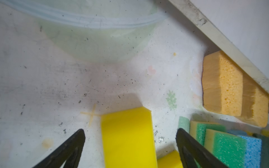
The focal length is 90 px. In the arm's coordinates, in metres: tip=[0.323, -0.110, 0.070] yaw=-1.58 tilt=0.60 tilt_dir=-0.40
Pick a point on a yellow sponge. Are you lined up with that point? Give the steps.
Yellow sponge: pixel (128, 138)
Spot straight below the gripper: (124, 124)
Offset right in the picture: about 0.005 m
Offset up in the picture: about -0.018 m
Picture right, in the arm's axes = (cos(yaw), sin(yaw)) = (cos(-1.58), sin(-1.58)) = (-0.009, -1.000)
Picture up, in the arm's axes = (-sin(yaw), cos(yaw)) = (1.000, -0.009)
Move = offset right * picture right + offset up * picture up = 0.005 * (-0.009, -1.000) + (-0.018) * (1.000, -0.009) = (-0.018, -0.005) m
Target = tip + move = (0.323, -0.110) + (-0.018, -0.005) = (0.305, -0.115) m
Length of the move = sqrt((-0.018)^2 + (-0.005)^2) = 0.019 m
Lined up (within 0.02 m)? 0.019 < 0.02, so yes
